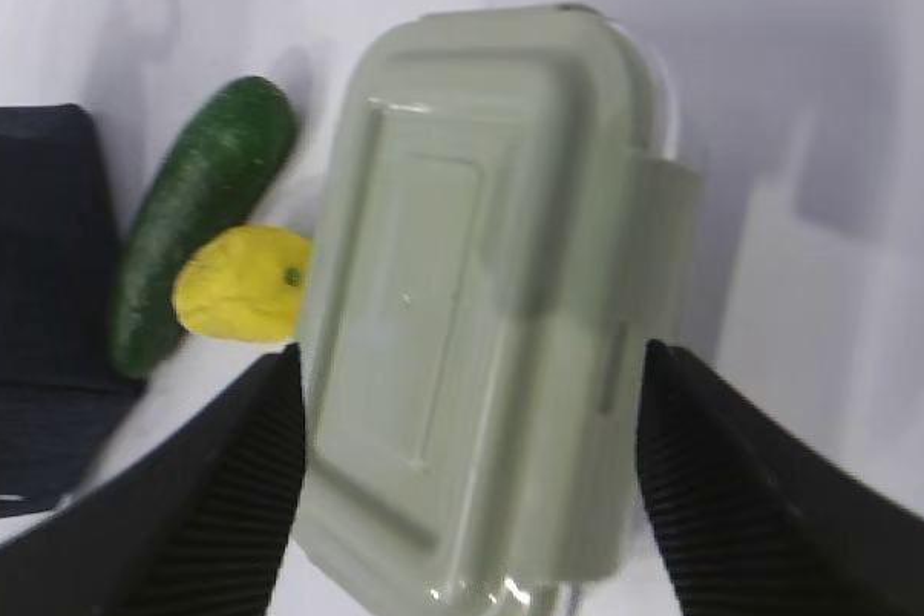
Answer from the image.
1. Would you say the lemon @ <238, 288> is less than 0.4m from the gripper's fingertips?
Yes
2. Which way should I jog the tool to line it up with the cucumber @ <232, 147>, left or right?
Left
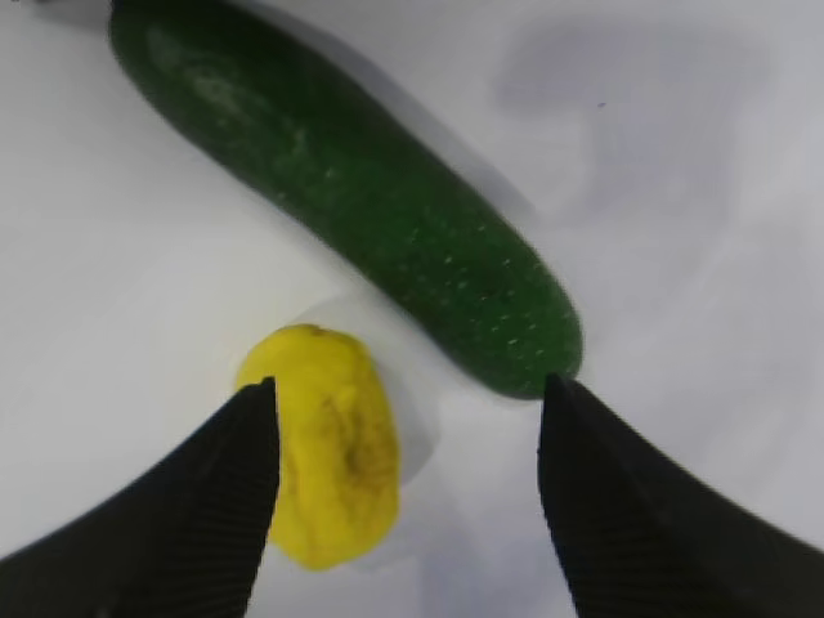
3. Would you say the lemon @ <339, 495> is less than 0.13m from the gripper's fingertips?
Yes
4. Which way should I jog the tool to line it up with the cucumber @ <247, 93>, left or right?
Left
